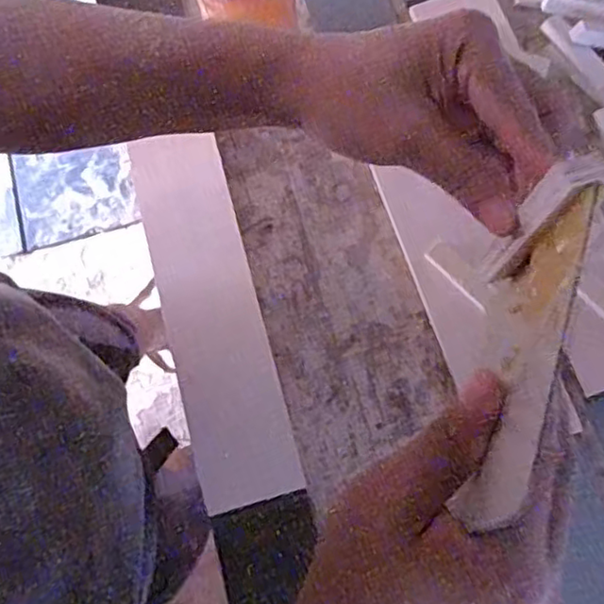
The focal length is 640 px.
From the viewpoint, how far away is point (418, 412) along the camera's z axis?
59.0 cm

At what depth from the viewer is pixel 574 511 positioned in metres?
0.58

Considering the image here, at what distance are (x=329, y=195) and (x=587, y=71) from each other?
0.29 m

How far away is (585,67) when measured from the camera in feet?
2.01

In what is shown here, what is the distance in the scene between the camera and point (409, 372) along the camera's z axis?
0.59 m

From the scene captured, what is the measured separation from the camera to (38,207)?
1.43 metres

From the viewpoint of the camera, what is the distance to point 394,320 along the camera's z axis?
60.3 centimetres

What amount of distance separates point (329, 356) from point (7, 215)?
3.612ft

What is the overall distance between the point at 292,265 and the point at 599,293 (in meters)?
0.29

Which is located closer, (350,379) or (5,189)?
(350,379)

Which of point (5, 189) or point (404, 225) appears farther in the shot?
point (5, 189)

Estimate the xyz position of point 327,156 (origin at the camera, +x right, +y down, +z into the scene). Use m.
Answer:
(0.026, -0.147, 0.625)

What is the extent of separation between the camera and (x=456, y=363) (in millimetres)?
588

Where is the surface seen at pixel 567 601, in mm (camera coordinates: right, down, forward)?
(222, 247, 570)

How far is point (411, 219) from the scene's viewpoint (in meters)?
0.60

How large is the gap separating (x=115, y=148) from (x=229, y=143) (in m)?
0.90

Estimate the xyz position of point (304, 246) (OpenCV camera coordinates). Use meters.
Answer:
(0.002, -0.055, 0.617)

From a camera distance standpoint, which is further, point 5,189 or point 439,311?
point 5,189

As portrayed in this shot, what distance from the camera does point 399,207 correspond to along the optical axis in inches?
23.65

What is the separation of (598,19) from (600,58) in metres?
0.04

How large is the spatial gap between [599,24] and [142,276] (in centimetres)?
106.5
